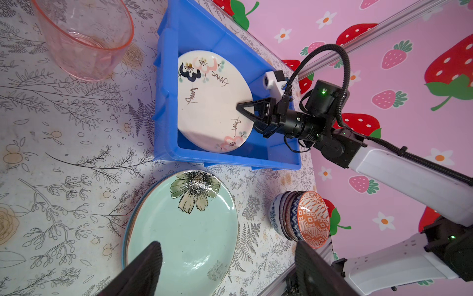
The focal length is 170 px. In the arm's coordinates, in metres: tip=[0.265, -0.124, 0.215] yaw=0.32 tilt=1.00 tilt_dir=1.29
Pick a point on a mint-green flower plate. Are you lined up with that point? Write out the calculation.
Mint-green flower plate: pixel (184, 215)
Going straight down, the gripper lands at: (138, 228)
Offset right in the image ≈ 0.076 m
Offset up in the image ≈ 0.015 m
Image right, in the arm's axes = (cos(yaw), sin(yaw)) = (cos(0.32), sin(0.32)) = (0.949, 0.315)
Image up, in the arm's axes = (-sin(yaw), cos(yaw)) = (-0.315, 0.949)
Move = offset right × image right + offset up × image up = 0.076 × (0.949, 0.315) + 0.015 × (-0.315, 0.949) = (0.067, 0.038) m
Goal = tip + move = (0.265, -0.124) + (0.067, 0.038) = (0.332, -0.086) m
Length of the move = √(0.067² + 0.038²) = 0.077 m
Lined up (within 0.02 m)? 0.077 ≥ 0.02, so no
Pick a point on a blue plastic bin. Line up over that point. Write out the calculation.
Blue plastic bin: pixel (189, 30)
Going straight down, the gripper lands at: (138, 228)
Offset right in the image ≈ 0.028 m
Offset up in the image ≈ 0.317 m
Image right, in the arm's axes = (cos(yaw), sin(yaw)) = (cos(0.32), sin(0.32)) = (0.949, 0.315)
Image up, in the arm's axes = (-sin(yaw), cos(yaw)) = (-0.315, 0.949)
Move = offset right × image right + offset up × image up = 0.028 × (0.949, 0.315) + 0.317 × (-0.315, 0.949) = (-0.073, 0.310) m
Goal = tip + move = (0.265, -0.124) + (-0.073, 0.310) = (0.192, 0.186) m
Length of the move = √((-0.073)² + 0.310²) = 0.318 m
Lined up to begin with (within 0.02 m)? 0.318 ≥ 0.02, so no
